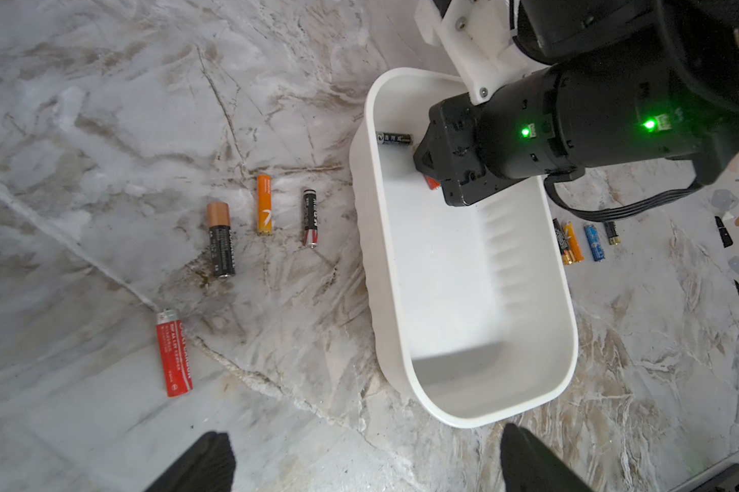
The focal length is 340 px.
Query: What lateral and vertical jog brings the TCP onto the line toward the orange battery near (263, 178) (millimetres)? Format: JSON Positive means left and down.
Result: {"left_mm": 78, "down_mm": -19}
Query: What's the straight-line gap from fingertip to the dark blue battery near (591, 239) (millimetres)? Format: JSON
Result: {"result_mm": 425}
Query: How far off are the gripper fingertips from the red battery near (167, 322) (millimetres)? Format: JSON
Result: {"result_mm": 173}
